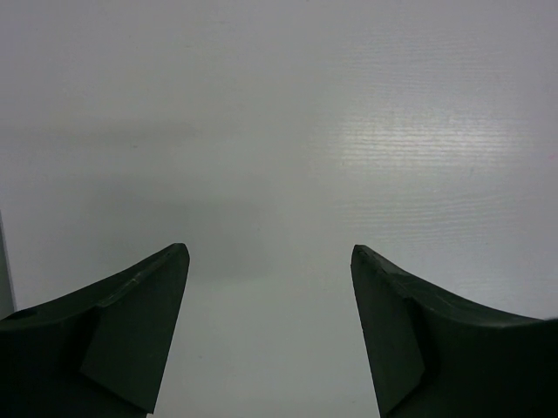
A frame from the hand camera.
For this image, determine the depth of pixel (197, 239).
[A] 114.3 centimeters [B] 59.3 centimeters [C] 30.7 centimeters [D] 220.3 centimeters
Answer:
C
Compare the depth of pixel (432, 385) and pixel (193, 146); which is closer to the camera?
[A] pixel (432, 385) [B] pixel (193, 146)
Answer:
A
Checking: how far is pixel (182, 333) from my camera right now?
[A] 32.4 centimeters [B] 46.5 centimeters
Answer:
A
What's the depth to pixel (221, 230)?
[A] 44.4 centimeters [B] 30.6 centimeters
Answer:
B
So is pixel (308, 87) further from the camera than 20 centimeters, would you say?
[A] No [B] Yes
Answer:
B
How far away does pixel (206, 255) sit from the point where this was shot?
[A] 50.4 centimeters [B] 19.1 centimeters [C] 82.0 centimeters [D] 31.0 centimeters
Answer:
D
